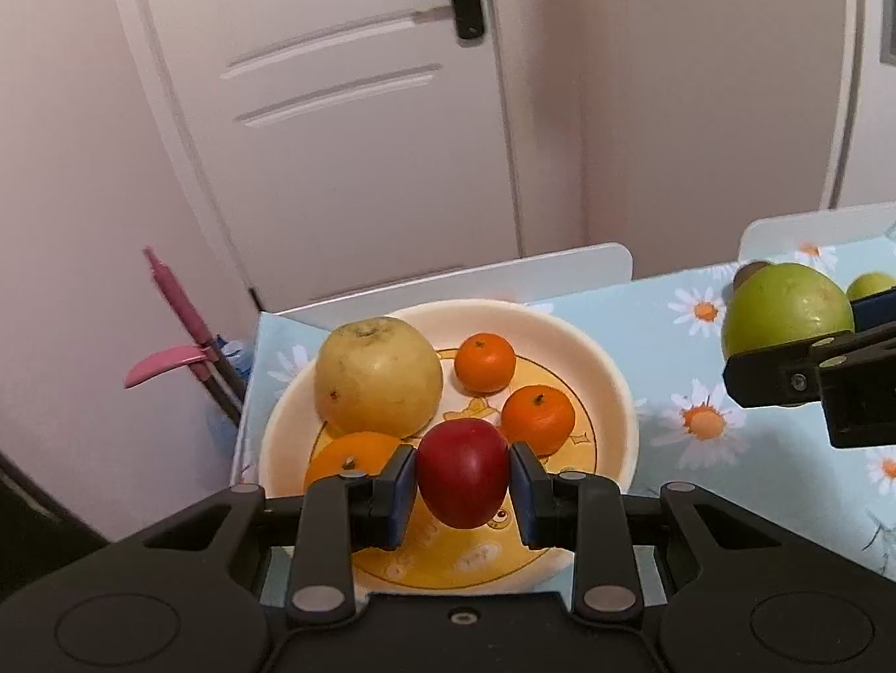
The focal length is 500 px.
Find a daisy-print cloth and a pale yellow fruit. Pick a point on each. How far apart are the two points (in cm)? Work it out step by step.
Daisy-print cloth: pixel (789, 466), depth ≈ 23.5 cm
Pale yellow fruit: pixel (377, 367), depth ≈ 25.0 cm
Gap across the image ≈ 23.8 cm
Depth gap = 25.0 - 23.5 = 1.5 cm
Straight-line distance = √(gap across the image² + depth gap²) = √(23.8² + 1.5²) = 23.8 cm
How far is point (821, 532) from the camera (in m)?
0.201
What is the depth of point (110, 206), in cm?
75.4
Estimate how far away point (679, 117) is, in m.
0.691
